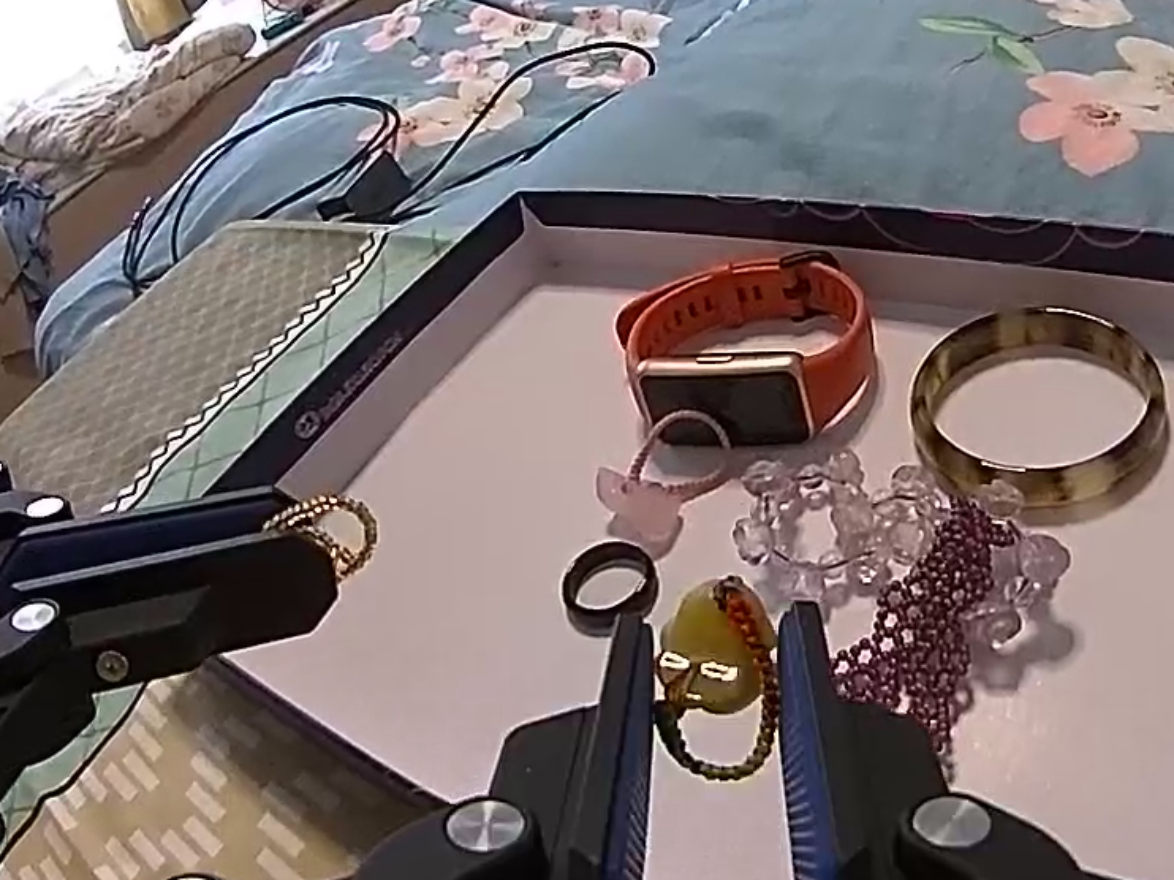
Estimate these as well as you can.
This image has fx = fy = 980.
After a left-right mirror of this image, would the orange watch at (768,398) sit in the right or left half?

Left

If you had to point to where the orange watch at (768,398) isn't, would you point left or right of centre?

Left

